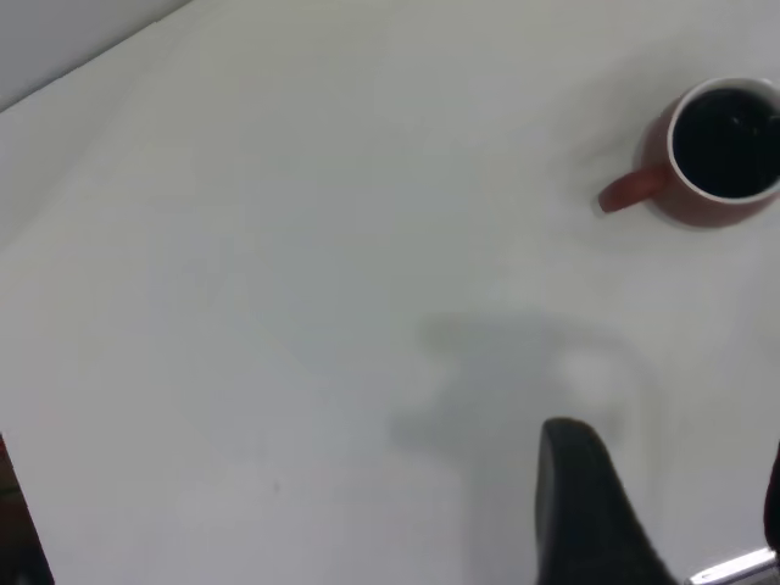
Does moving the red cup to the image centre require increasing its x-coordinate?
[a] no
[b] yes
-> [a]
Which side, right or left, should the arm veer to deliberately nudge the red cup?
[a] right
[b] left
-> [a]
